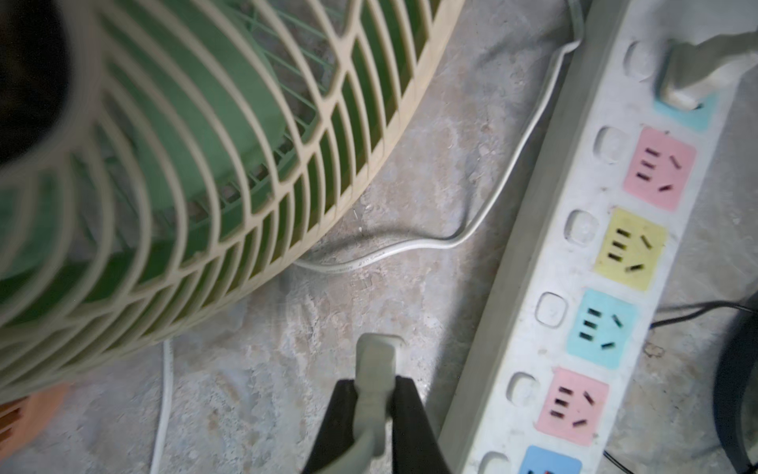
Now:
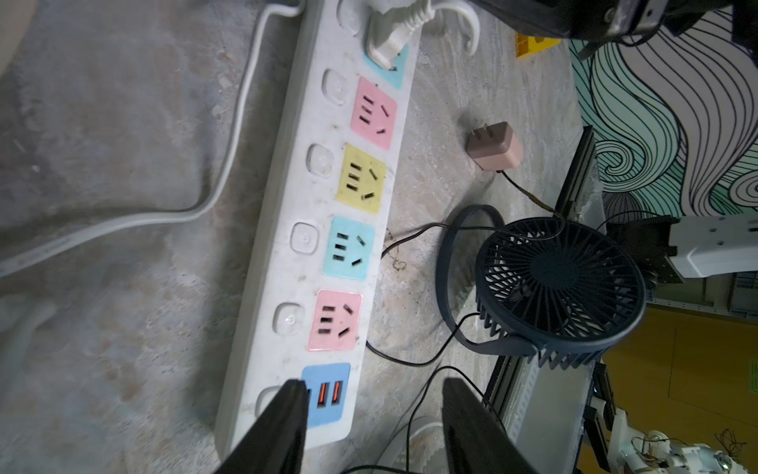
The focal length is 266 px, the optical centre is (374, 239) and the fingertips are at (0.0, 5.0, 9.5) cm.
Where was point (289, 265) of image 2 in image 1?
[531, 335]
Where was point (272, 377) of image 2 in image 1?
[499, 443]
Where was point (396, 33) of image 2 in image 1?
[727, 68]
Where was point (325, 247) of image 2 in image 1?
[571, 322]
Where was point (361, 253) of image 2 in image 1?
[615, 336]
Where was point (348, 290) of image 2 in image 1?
[592, 376]
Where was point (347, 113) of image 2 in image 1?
[620, 172]
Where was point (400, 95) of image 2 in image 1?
[704, 138]
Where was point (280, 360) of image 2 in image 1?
[508, 429]
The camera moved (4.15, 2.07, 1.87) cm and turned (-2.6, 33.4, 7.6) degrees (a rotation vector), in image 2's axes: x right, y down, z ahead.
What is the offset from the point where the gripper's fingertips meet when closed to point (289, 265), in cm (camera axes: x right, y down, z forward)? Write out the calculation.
Same point in image 1: (531, 335)
Lens distortion: small
Without the rotation = (531, 335) rotated by (2.6, -33.4, -7.6) degrees = (369, 300)
Disparity in x = 369 - 289 = 80 px
Pixels from centre = 369 - 374 = -5 px
Depth = (focal length * move right - pixels from centre * move ahead) / disparity = (266 * 4.15 - (-5) * 1.87) / 80 = (1103.9 - (-9.35)) / 80 = 1113.25 / 80 = 13.9 cm
Right of the camera = (x - centre x) * depth / focal length = (289 - 374) * 13.9 / 266 = -4.4 cm
Down from the camera = (y - centre y) * depth / focal length = (265 - 239) * 13.9 / 266 = 1.4 cm
From the fingertips = (right, down, depth) - fingertips = (-4.4, 1.4, 13.9) - (0.0, 5.0, 9.5) = (-4.4, -3.6, 4.4) cm
Would closing now pinch that exact spot? no
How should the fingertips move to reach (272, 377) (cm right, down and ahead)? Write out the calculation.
Same point in image 1: (499, 443)
Lens distortion: small
Without the rotation = (499, 443) rotated by (2.6, -33.4, -7.6) degrees = (356, 398)
Disparity in x = 356 - 272 = 84 px
Pixels from centre = 356 - 374 = -18 px
Depth = (focal length * move right - pixels from centre * move ahead) / disparity = (266 * 4.15 - (-18) * 1.87) / 84 = (1103.9 - (-33.66)) / 84 = 1137.56 / 84 = 13.5 cm
Right of the camera ≈ -5.2 cm
Down from the camera ≈ 6.5 cm
From the fingertips = (right, down, depth) - fingertips = (-5.2, 6.5, 13.5) - (0.0, 5.0, 9.5) = (-5.2, 1.5, 4.0) cm
Would closing now pinch that exact spot? no
